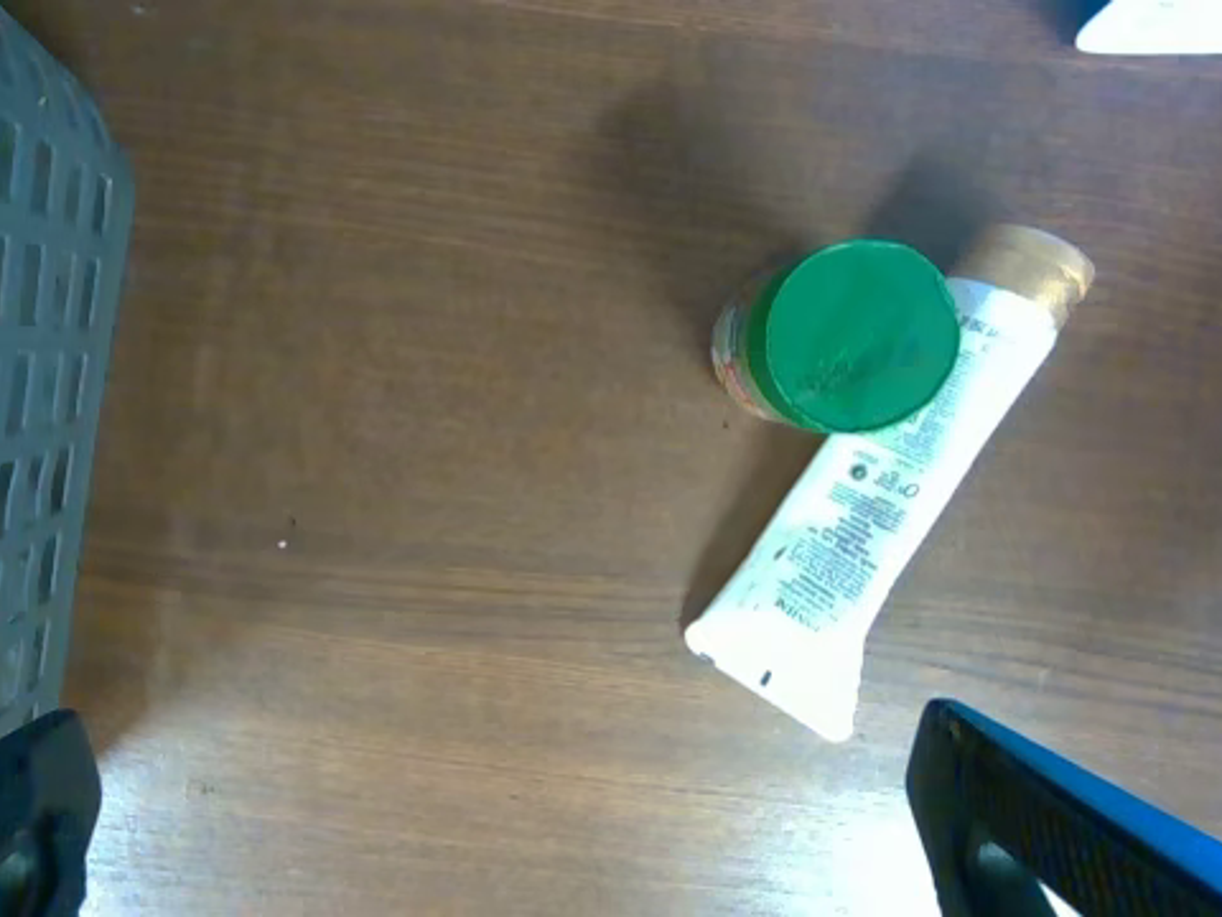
Q: To back away from the green lid, should the gripper move toward the left or right side of the image?
A: left
Q: Pushed sideways the short way to the frame's border, which border does the green lid hit, left or right?
A: right
